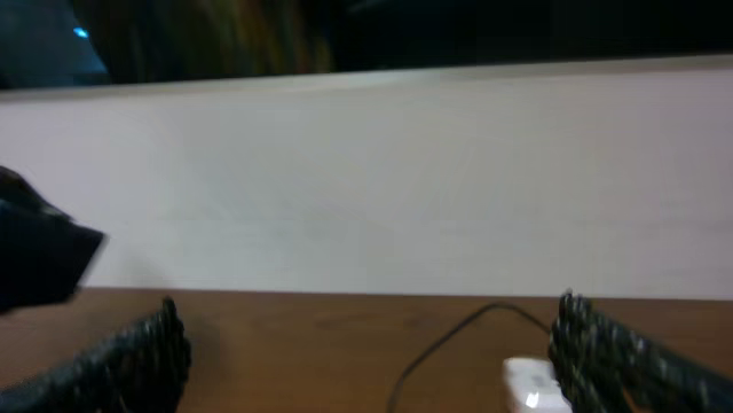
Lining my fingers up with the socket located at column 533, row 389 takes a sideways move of one hundred fifty-seven millimetres right.
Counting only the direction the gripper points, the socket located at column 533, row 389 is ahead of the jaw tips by one hundred seventy millimetres.
